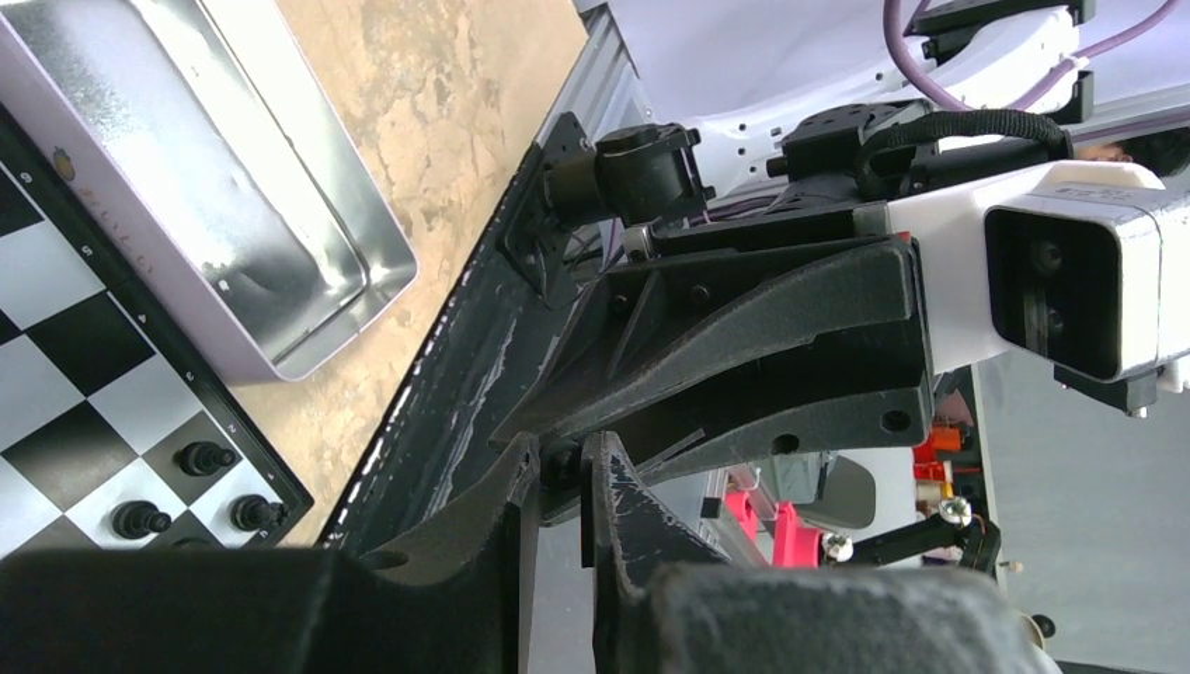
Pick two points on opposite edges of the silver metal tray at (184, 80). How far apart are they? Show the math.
Physical size ≈ 12.1 cm
Edge pixels: (101, 218), (323, 93)
Size in pixels = √((323 − 101)² + (218 − 93)²) = 255 px
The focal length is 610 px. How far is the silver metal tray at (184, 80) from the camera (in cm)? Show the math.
Distance = focal length × physical size / size in pixels = 610 × 12.1 / 255 = 28.9 cm
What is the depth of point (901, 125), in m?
0.271
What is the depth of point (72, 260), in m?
0.241
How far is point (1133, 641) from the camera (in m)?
2.253
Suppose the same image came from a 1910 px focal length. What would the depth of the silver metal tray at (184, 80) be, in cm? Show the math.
Distance = focal length × physical size / size in pixels = 1910 × 12.1 / 255 = 90.6 cm
